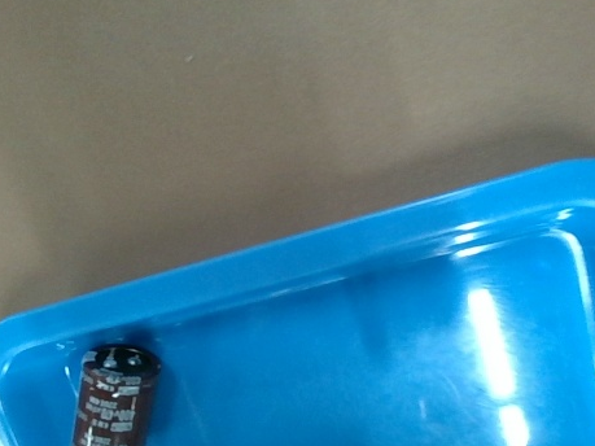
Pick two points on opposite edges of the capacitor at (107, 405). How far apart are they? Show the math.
Actual size ≈ 2.7 cm
Edge pixels: (78, 400), (150, 413)
Size in pixels = √((150 - 78)² + (413 - 400)²) = 73 px
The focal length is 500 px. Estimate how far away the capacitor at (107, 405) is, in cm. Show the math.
Distance = focal length × actual size / size in pixels = 500 × 2.7 / 73 = 18.5 cm
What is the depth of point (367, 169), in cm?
18.2
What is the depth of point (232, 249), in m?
0.198
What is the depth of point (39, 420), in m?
0.206
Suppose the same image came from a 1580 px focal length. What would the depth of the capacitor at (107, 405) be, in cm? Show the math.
Distance = focal length × actual size / size in pixels = 1580 × 2.7 / 73 = 58.4 cm
